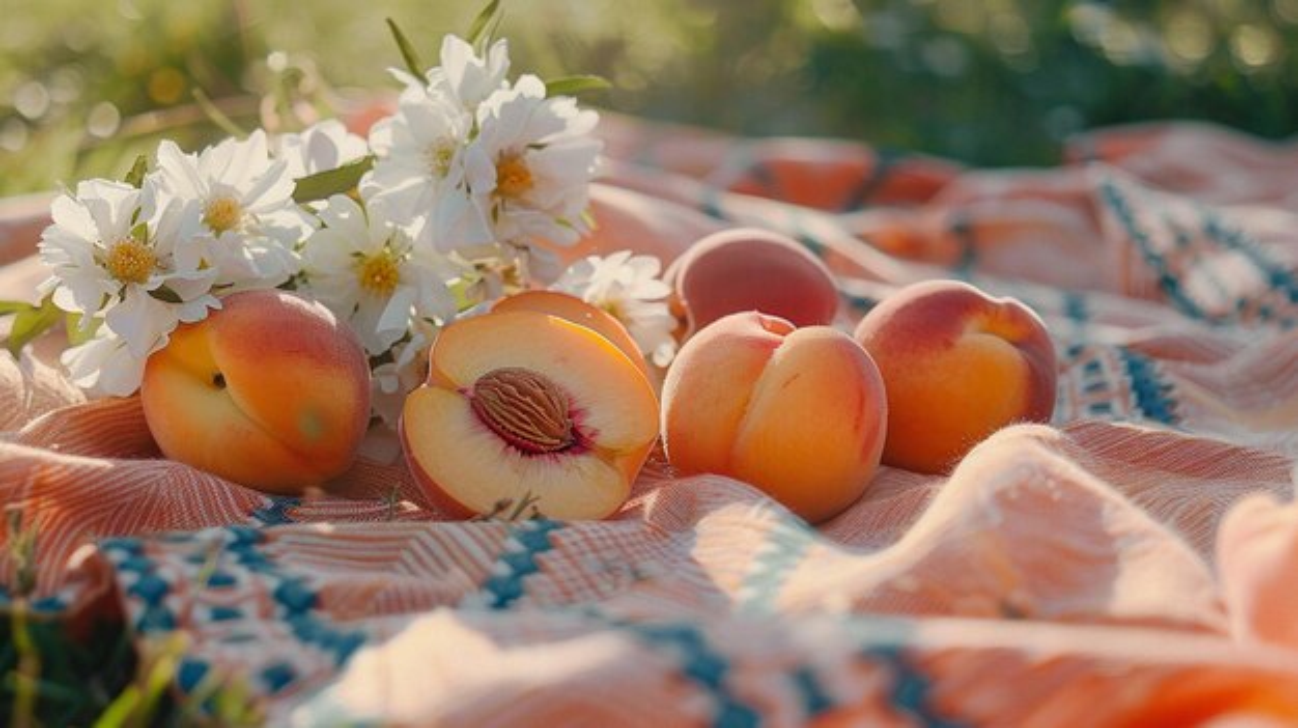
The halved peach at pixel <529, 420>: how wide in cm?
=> It measures about 7.2 centimeters.
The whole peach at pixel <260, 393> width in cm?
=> 6.5 centimeters wide.
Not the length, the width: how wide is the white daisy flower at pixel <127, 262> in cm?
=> 5.3 centimeters wide.
